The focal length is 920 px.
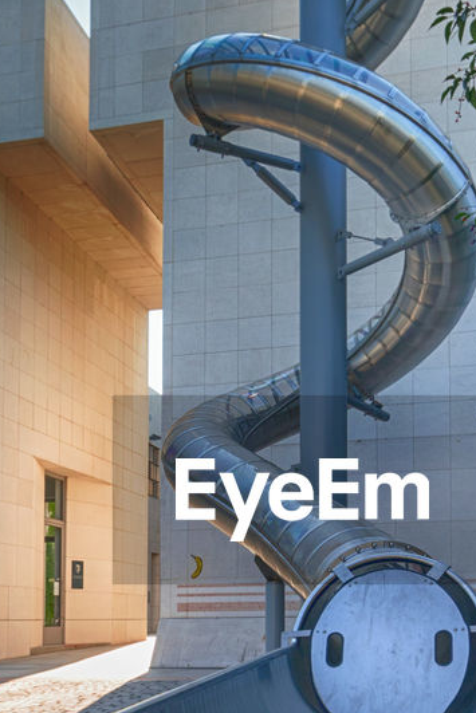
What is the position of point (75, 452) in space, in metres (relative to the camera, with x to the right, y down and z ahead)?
(-3.52, 2.15, 20.15)

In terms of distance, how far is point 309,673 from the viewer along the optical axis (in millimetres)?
5771

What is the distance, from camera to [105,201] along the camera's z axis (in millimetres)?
18810

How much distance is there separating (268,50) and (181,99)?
3.69 feet

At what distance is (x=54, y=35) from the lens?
57.9ft

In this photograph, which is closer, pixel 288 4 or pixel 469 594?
pixel 469 594

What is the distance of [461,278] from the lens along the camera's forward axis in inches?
399

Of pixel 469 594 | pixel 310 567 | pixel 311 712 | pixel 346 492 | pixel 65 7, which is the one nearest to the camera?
pixel 311 712

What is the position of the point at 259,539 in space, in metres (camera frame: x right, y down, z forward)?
(0.22, 1.90, 9.32)

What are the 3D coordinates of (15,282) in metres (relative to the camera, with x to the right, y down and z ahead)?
(-4.16, -1.30, 17.94)

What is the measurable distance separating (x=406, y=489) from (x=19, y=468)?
7649mm

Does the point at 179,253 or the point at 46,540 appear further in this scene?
the point at 46,540

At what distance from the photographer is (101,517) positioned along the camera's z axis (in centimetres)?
2112

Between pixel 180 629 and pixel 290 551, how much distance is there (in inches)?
227

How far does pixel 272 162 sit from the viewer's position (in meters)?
11.0

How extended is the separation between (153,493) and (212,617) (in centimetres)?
1489

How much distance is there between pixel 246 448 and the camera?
1099 cm

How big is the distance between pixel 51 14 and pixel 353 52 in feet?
24.4

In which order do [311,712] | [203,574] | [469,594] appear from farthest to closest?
[203,574] → [469,594] → [311,712]

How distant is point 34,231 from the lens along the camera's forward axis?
750 inches

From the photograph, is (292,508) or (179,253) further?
(179,253)

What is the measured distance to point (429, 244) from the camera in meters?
9.87

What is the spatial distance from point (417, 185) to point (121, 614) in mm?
15112
